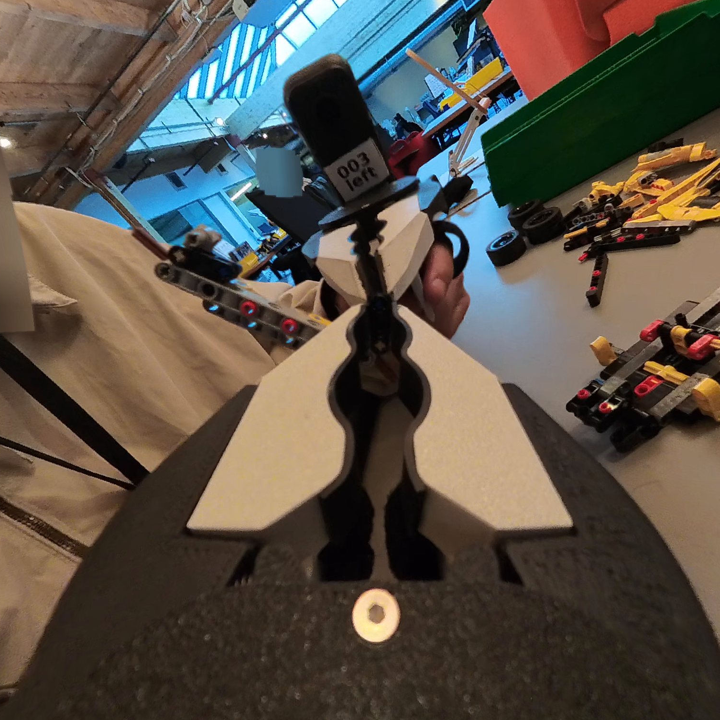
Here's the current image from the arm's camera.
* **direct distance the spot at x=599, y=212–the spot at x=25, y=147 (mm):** 6312
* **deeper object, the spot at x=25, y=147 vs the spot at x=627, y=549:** spot at x=25, y=147
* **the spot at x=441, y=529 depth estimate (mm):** 70
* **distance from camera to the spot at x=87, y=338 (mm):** 337
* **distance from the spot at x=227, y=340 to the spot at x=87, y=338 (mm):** 115
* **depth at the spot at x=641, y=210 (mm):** 340
